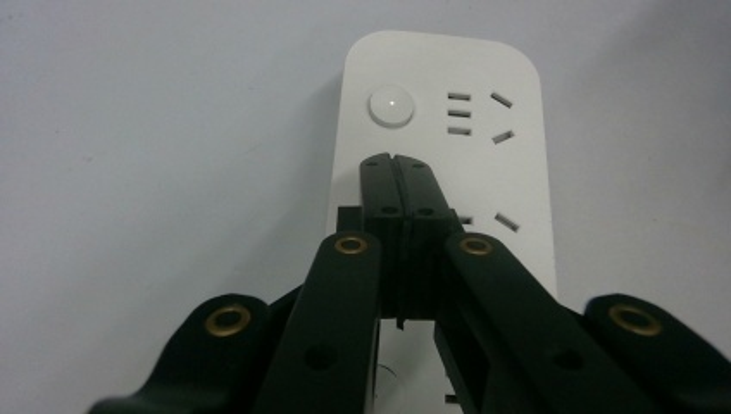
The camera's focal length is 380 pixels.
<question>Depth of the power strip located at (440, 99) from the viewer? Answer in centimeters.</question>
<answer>12.4</answer>
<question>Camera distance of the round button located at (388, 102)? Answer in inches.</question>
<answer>4.8</answer>
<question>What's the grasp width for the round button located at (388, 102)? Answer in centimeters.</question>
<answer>1.4</answer>
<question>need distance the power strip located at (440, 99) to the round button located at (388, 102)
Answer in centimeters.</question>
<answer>1.8</answer>
